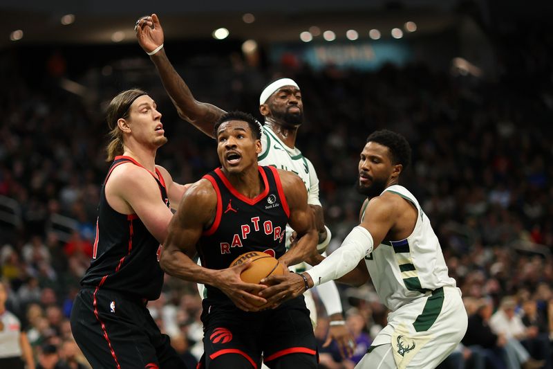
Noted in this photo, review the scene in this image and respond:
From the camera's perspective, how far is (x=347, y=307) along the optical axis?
1438 cm

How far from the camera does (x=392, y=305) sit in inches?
229

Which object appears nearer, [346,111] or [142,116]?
[142,116]

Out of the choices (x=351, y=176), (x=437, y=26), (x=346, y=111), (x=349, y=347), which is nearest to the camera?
(x=349, y=347)

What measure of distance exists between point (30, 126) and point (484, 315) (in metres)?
12.2

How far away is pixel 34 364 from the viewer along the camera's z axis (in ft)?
34.3

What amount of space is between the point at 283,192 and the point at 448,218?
47.7 ft

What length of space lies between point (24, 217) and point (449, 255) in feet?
28.1

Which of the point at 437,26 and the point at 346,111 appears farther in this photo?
the point at 437,26

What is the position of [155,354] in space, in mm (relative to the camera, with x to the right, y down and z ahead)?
(-761, 1062, 5078)

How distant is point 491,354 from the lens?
35.7 ft

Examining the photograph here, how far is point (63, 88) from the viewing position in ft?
84.9

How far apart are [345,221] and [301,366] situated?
12071mm

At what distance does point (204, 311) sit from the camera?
5.23 meters

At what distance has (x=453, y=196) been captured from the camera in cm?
2022

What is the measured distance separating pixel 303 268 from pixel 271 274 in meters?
1.79

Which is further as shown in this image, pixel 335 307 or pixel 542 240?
pixel 542 240

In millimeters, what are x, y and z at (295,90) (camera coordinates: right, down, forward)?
(155, -767, 6602)

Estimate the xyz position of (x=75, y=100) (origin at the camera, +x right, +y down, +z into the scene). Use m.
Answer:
(-5.71, -2.37, 22.94)

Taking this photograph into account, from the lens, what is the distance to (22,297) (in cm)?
1273

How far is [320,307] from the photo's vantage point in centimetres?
1348

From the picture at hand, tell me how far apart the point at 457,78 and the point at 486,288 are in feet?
45.2

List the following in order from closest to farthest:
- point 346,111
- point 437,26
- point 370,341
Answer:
point 370,341, point 346,111, point 437,26
